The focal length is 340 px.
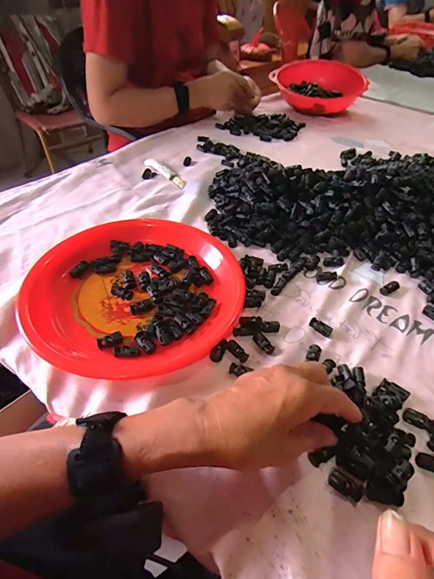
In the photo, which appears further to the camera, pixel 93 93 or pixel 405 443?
pixel 93 93

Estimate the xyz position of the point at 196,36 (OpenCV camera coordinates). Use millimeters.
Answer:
(-52, -639, 864)

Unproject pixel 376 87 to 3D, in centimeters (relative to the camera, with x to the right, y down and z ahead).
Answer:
(48.2, -61.2, 103.6)

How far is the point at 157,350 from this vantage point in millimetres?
371

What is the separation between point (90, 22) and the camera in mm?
659

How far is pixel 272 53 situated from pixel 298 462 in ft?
7.265

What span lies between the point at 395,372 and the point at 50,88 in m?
1.567

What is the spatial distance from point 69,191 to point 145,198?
0.449 ft

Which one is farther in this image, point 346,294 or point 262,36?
point 262,36

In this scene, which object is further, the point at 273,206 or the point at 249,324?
the point at 273,206

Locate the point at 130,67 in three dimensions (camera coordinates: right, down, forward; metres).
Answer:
(-0.194, -0.499, 0.771)

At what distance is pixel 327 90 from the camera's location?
92.4cm

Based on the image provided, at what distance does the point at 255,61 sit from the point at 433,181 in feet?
5.671

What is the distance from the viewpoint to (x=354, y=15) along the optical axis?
3.627 ft

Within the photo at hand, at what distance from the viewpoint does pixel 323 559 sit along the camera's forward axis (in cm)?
25.4

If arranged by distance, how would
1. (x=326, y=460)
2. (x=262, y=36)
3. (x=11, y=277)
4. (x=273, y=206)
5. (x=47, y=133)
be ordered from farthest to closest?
(x=262, y=36) → (x=47, y=133) → (x=273, y=206) → (x=11, y=277) → (x=326, y=460)

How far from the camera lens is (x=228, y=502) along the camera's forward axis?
10.88 inches

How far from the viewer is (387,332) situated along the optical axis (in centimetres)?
40.9

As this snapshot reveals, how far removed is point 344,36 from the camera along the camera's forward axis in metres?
1.156

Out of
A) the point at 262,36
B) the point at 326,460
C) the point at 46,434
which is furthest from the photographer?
the point at 262,36

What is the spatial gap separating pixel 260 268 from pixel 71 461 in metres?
0.318

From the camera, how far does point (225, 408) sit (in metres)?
0.254

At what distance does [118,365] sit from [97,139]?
1538mm
